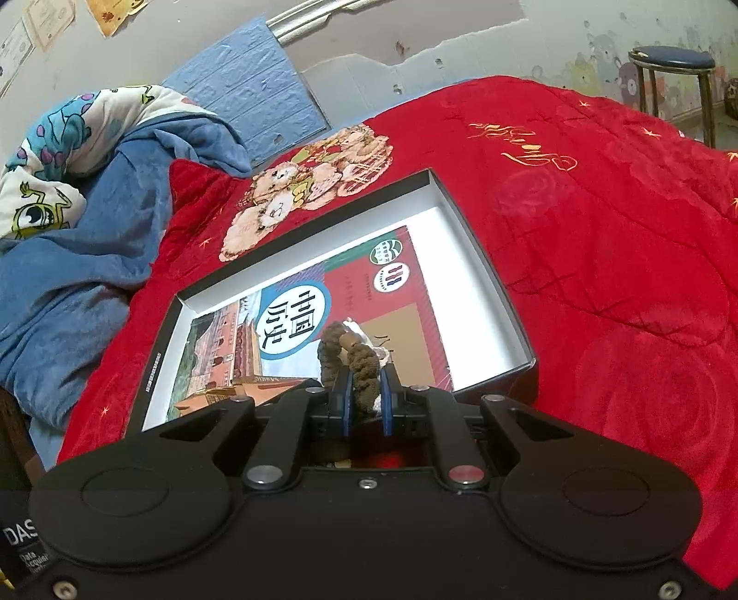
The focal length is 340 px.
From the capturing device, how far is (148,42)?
2.169 ft

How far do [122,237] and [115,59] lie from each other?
2.195 feet

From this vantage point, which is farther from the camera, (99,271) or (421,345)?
(99,271)

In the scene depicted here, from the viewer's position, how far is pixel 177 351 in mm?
338

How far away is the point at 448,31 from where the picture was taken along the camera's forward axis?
2.518ft

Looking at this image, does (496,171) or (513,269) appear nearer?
(513,269)

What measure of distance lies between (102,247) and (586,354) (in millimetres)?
761

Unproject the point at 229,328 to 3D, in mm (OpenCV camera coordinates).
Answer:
(-139, 39, 328)

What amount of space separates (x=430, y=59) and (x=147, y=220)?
85.9cm

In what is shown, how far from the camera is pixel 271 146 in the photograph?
932 mm

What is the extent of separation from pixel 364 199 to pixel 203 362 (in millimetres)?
226

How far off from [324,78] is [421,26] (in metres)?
0.322

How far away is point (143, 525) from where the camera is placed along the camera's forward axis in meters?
0.035

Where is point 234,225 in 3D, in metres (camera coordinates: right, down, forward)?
(-0.223, -0.110, 0.543)

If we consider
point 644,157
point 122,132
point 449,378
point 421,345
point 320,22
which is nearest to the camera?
point 449,378

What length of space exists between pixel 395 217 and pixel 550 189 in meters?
0.149

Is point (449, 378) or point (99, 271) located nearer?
point (449, 378)

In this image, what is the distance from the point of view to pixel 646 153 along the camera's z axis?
0.792 feet

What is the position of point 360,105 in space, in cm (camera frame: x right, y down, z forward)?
(-1.9, -53.3, 89.0)

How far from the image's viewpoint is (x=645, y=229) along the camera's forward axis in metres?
0.188

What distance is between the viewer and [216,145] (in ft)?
2.294

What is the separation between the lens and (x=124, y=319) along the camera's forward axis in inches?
19.69

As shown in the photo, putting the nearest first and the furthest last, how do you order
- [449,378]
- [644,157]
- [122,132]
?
[449,378] < [644,157] < [122,132]
